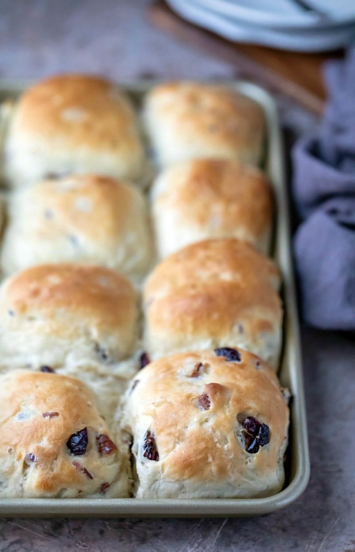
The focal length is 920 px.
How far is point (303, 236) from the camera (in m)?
0.502
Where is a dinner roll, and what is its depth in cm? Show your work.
Location: (208, 426)
Endpoints: (125, 417), (286, 436)
Span in the image = √((286 - 125)² + (436 - 417)²) = 162 px
Real span ≈ 7.0 cm
Depth = focal length · real span / span in the image = 920 · 7.0 / 162 = 39.8 cm
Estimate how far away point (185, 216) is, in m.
0.502
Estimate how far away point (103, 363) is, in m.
0.441
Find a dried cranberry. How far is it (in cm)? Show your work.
Location: (255, 434)
Endpoints: (252, 416), (257, 451)
Span in the image = √((257 - 252)² + (451 - 416)²) = 35 px
Real span ≈ 1.5 cm
Depth = focal length · real span / span in the image = 920 · 1.5 / 35 = 39.4 cm
